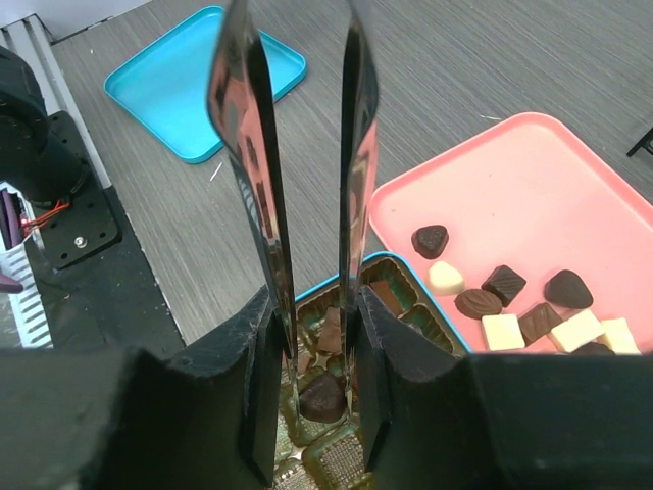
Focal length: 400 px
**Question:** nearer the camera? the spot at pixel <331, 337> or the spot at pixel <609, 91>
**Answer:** The spot at pixel <331, 337>.

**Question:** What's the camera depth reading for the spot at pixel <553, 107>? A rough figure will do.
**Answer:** Approx. 415 mm.

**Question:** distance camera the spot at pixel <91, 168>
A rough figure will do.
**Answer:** Approx. 430 mm.

